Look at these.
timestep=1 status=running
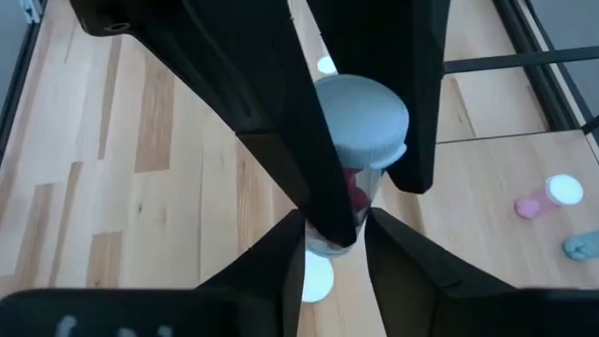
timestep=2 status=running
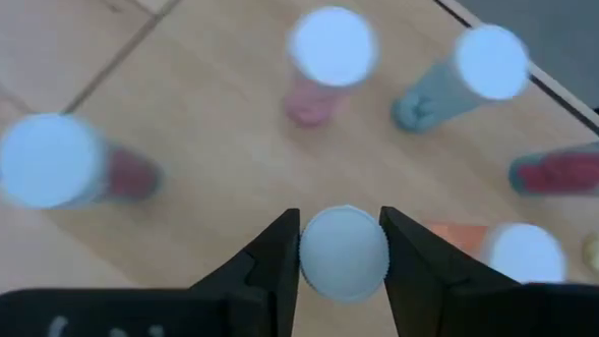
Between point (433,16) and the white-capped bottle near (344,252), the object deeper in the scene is point (433,16).
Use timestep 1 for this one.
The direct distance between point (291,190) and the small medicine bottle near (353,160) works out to 18 mm.
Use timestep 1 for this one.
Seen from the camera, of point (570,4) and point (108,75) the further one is point (570,4).
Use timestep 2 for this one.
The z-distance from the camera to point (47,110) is 195 mm.
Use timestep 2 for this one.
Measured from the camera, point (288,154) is 161 mm away.
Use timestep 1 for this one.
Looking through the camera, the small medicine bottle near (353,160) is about 76 mm away.
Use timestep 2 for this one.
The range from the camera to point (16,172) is 91 mm.
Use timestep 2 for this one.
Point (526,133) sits 174 mm from the camera.
